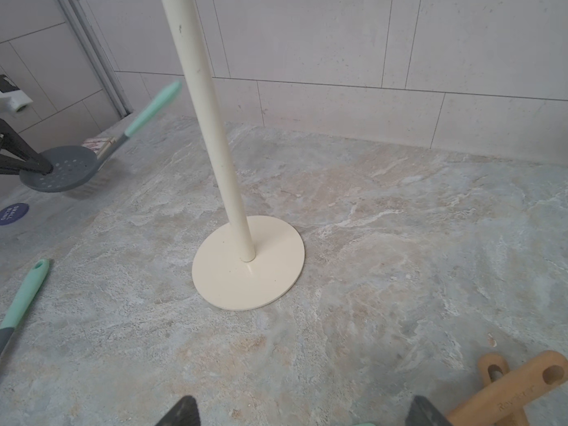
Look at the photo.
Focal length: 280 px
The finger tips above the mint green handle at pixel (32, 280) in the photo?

Nope

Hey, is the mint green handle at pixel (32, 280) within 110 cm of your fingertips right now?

Yep

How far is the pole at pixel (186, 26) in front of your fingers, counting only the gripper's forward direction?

About 15.5 cm

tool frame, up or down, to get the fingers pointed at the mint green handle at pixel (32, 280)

Down

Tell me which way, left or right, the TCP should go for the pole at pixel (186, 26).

Left

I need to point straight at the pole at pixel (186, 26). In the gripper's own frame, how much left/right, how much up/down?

Left: 7.5 cm; up: 12.9 cm

